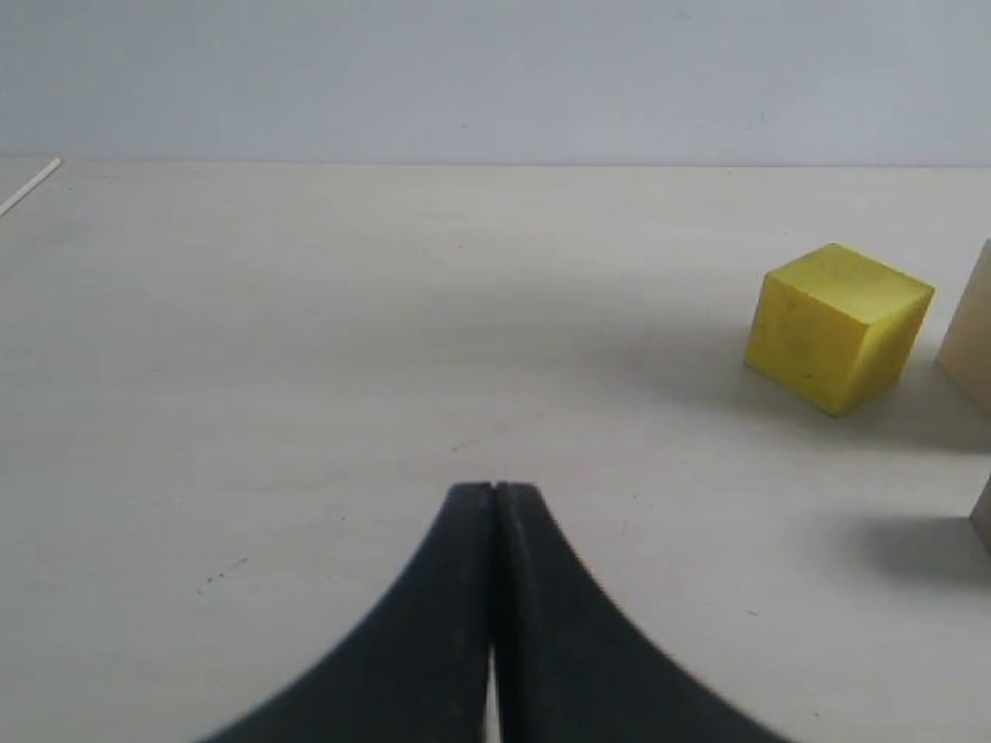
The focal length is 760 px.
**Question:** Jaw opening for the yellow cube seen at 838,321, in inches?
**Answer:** 3.3 in

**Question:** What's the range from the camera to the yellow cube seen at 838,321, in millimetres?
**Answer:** 375 mm

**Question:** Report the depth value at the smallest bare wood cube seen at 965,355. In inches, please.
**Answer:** 16.6 in

